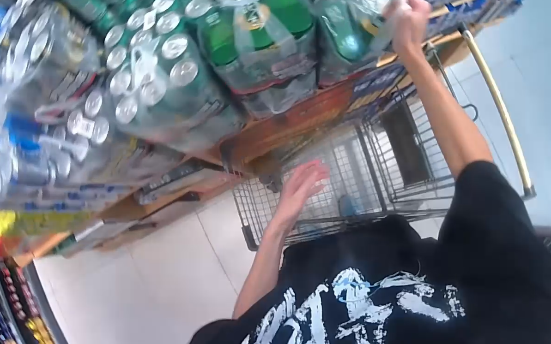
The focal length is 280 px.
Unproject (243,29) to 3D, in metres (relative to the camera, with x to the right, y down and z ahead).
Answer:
(-0.061, -0.235, 0.430)

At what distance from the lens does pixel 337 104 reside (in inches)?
37.10

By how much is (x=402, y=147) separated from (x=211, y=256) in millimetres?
1098

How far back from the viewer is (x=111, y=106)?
1.558 feet

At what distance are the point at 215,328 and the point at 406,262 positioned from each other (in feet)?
1.095

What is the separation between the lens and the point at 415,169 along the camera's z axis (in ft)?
2.751

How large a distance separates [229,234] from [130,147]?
1012 millimetres

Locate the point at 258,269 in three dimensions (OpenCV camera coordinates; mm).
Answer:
(-35, 173, 489)

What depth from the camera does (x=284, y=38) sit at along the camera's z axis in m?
0.431

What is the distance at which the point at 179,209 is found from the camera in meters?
1.466

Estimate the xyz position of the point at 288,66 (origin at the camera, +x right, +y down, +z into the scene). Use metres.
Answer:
(0.019, -0.204, 0.520)

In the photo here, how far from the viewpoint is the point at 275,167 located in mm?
1233

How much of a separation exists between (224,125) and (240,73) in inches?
8.37

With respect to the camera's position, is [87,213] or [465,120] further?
[87,213]

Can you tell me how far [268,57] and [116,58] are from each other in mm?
328

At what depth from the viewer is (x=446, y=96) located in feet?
1.177

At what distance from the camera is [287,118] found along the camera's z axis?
931 millimetres

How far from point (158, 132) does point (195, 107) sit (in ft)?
0.329

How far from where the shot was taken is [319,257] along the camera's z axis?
561 mm
